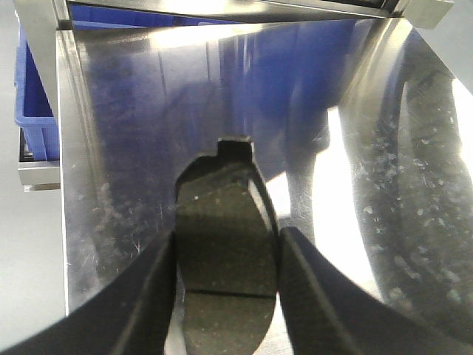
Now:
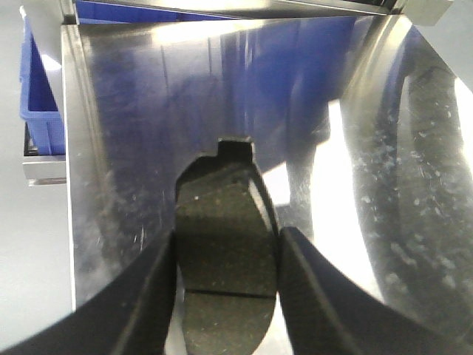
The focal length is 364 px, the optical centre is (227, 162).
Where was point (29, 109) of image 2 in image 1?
[24, 114]
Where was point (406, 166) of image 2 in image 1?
[409, 175]
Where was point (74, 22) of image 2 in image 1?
[69, 27]
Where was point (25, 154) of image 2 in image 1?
[20, 160]
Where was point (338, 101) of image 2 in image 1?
[337, 108]
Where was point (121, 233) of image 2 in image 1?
[117, 248]
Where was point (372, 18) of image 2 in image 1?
[372, 21]
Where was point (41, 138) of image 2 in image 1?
[36, 144]
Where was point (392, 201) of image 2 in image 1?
[394, 212]
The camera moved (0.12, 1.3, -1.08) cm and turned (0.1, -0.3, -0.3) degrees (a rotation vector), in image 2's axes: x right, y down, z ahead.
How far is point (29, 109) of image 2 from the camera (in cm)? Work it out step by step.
Match in image 1: (24, 114)
Lens distortion: small
Corrected for the turn = (24, 114) rotated by (-0.1, 0.3, 0.3) degrees = (27, 114)
Disparity in y = 114 − 109 = 5 px, too small to triangulate
Depth ≈ 79.4 cm
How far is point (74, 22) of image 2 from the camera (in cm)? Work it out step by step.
Match in image 1: (69, 27)
Lens distortion: small
Corrected for the turn = (69, 27) rotated by (-0.1, 0.3, 0.3) degrees = (72, 27)
Disparity in y = 27 − 22 = 5 px, too small to triangulate
Depth ≈ 54.2 cm
